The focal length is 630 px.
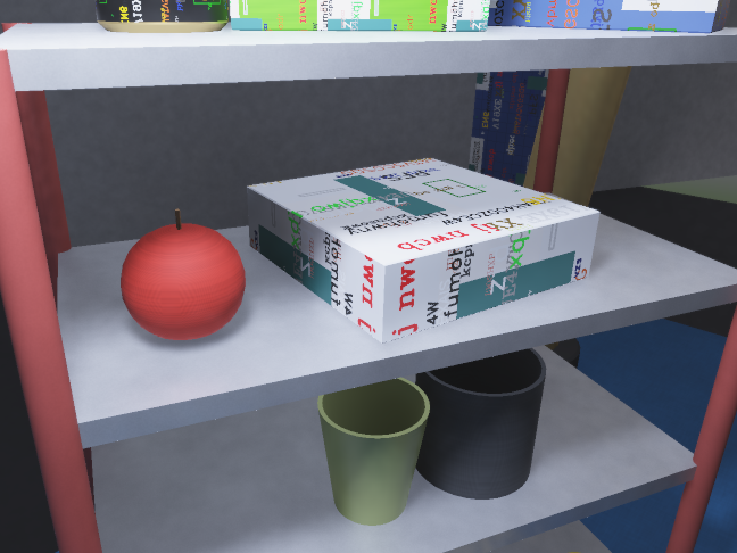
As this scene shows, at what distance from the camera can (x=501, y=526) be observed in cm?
42.3

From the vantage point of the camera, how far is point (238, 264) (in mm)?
322

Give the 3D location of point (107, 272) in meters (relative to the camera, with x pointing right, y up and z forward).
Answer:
(-0.172, 0.003, 0.408)

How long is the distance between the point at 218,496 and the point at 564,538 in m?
0.352

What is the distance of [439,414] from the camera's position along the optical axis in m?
0.430

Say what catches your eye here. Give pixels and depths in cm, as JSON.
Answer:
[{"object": "mug", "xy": [481, 426], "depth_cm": 41.9}, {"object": "box", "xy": [419, 241], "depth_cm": 34.5}, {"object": "cup", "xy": [373, 460], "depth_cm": 38.6}]

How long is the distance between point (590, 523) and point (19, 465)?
5.667 ft

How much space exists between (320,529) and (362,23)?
0.311 meters

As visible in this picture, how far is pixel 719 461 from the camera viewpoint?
1.569 ft

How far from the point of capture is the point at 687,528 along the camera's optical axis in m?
0.505

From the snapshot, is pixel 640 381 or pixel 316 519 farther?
pixel 640 381

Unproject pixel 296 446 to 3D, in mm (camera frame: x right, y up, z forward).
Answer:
(-56, -131, 487)

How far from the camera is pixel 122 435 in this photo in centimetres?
27.5

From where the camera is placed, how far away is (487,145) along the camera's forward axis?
1.681 meters

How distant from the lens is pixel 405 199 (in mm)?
415

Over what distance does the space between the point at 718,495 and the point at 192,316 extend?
636mm
